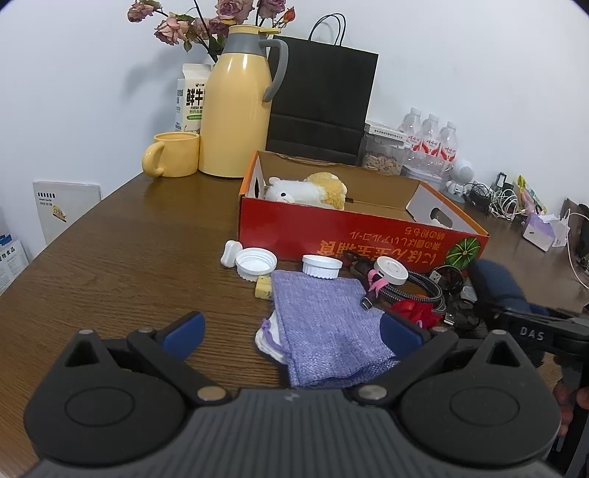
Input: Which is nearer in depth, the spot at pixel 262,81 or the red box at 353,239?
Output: The red box at 353,239
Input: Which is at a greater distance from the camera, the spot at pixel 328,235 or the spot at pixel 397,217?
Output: The spot at pixel 397,217
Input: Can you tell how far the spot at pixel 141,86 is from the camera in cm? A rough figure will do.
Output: 62 cm
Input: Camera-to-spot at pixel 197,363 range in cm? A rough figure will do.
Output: 18 cm
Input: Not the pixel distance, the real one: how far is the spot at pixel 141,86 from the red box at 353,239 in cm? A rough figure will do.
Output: 77 cm
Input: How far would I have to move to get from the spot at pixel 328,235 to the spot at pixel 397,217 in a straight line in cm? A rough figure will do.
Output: 26 cm
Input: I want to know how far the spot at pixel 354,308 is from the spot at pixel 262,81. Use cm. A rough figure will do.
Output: 43 cm
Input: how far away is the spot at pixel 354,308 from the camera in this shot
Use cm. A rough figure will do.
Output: 23 cm
